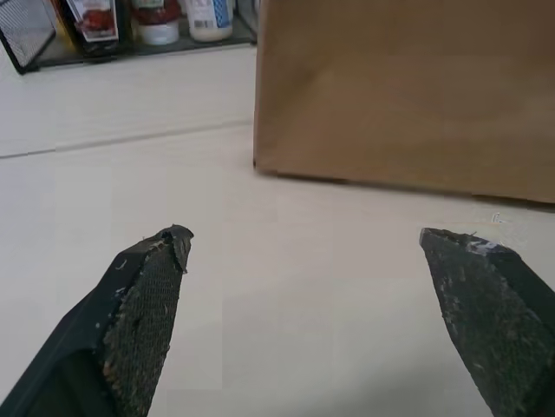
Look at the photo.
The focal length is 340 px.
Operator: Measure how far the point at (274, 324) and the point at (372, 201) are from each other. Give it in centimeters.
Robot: ~10.5 cm.
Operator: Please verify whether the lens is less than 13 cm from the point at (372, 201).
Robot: No.
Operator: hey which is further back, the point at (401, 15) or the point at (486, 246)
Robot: The point at (401, 15).
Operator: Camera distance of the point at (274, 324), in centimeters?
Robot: ~15.1 cm.
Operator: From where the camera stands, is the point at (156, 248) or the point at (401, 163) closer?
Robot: The point at (156, 248).
